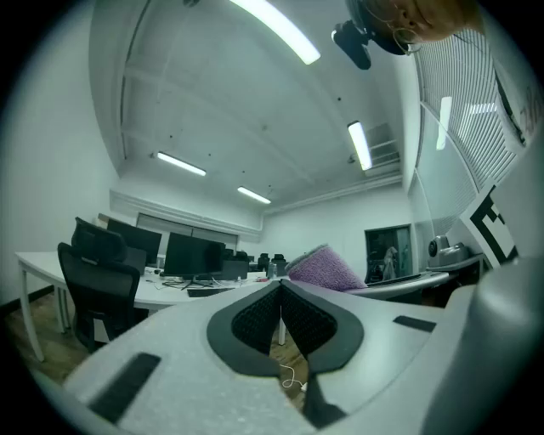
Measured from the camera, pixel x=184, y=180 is twelve feet away.
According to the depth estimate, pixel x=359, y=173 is ten feet from the camera.
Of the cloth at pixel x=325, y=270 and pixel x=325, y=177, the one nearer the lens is the cloth at pixel x=325, y=270.
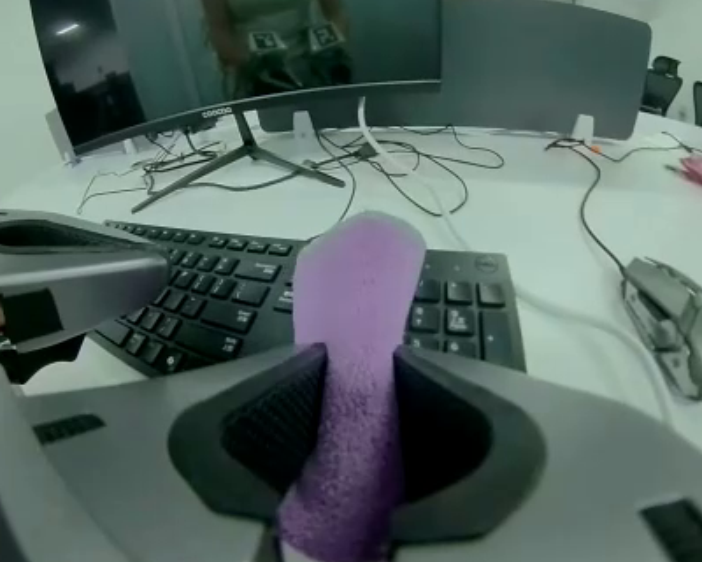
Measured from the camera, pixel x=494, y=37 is one foot away.
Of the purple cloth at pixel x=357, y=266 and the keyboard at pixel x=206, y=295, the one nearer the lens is the purple cloth.
